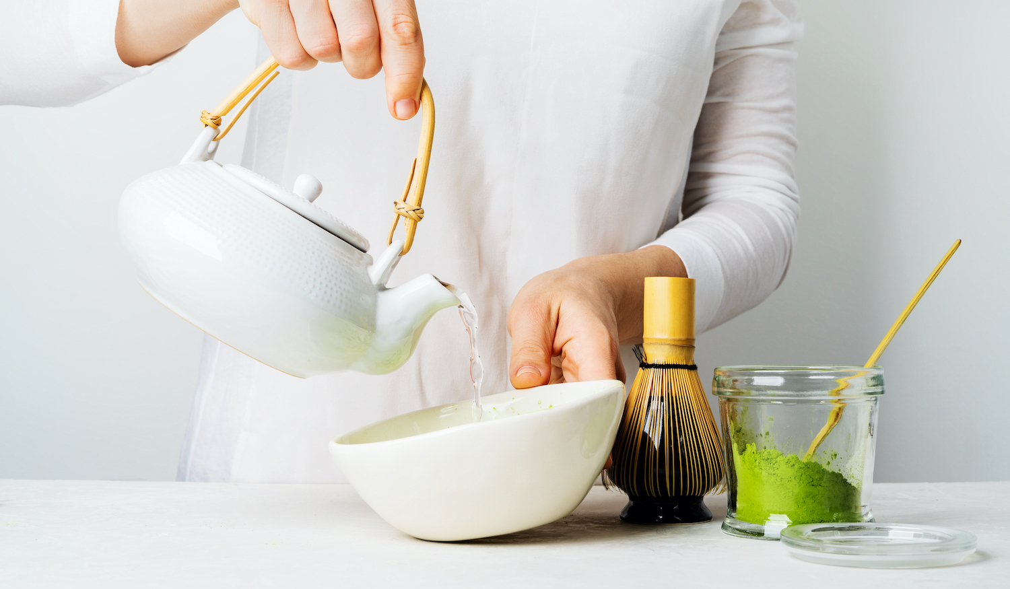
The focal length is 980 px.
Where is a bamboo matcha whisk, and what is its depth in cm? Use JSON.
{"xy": [666, 419], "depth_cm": 51.2}
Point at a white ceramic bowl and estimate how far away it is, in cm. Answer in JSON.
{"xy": [485, 460], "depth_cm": 44.8}
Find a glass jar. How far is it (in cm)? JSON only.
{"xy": [789, 447], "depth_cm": 47.1}
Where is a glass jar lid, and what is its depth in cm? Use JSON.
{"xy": [879, 544], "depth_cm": 42.9}
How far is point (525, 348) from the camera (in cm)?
58.0
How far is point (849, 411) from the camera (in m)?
0.47
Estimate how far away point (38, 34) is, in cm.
66.3
